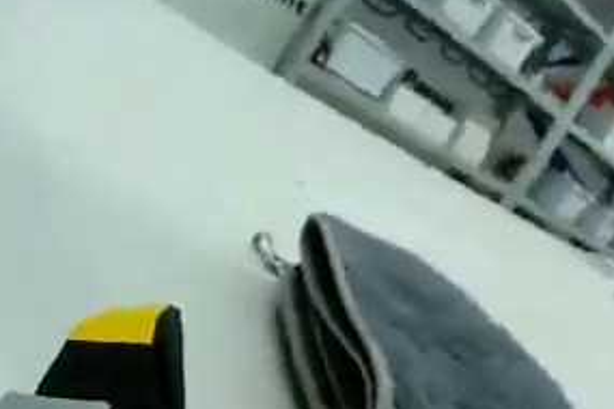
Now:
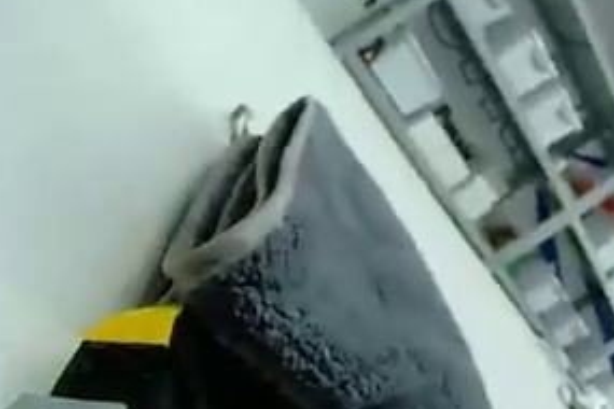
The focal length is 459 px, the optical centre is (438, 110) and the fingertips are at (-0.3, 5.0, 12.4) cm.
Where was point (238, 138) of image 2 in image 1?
[276, 268]
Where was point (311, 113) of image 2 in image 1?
[330, 233]
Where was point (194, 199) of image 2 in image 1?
[291, 352]
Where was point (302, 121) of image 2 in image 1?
[329, 248]
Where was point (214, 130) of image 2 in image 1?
[244, 261]
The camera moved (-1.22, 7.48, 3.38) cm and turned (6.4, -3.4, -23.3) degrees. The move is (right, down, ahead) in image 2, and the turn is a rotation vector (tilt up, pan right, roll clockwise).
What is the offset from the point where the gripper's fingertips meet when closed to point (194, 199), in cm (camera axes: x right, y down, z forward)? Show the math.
Match in image 1: (291, 352)
Lens distortion: too large to triangulate
Depth: about 17.6 cm
Right of the camera: about -10.5 cm
Down from the camera: about 3.8 cm
From the fingertips = (right, down, depth) - fingertips = (-10.5, 3.8, 17.6) - (-0.3, 5.0, 12.4) = (-10.2, -1.2, 5.2) cm
Is that point where the fingertips would close? no
